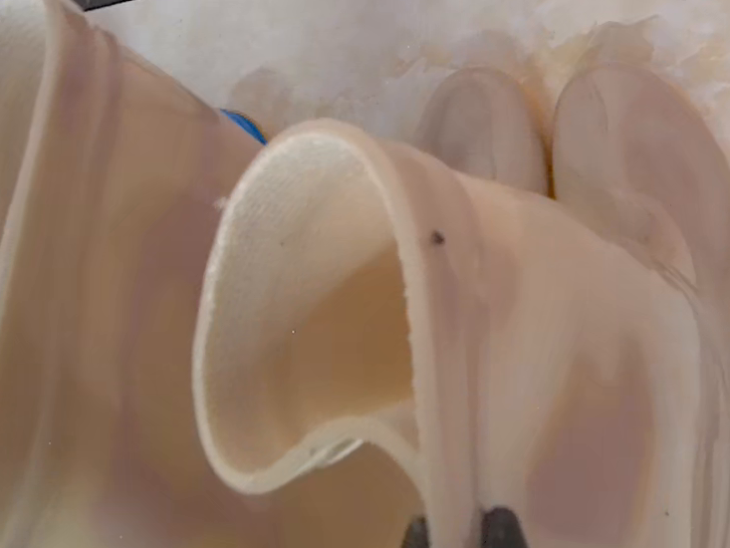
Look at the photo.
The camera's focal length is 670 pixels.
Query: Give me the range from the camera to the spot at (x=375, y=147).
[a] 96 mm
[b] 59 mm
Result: a
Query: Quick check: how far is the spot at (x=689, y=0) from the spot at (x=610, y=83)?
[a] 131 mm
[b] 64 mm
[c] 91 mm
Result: b
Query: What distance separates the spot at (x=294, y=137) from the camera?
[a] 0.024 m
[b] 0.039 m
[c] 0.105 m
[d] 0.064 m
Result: c
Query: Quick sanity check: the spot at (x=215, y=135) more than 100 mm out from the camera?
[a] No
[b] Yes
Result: b
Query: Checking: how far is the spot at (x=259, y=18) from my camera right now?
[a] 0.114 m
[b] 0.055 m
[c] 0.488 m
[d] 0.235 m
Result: c
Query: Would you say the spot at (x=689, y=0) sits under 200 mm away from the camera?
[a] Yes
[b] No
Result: b
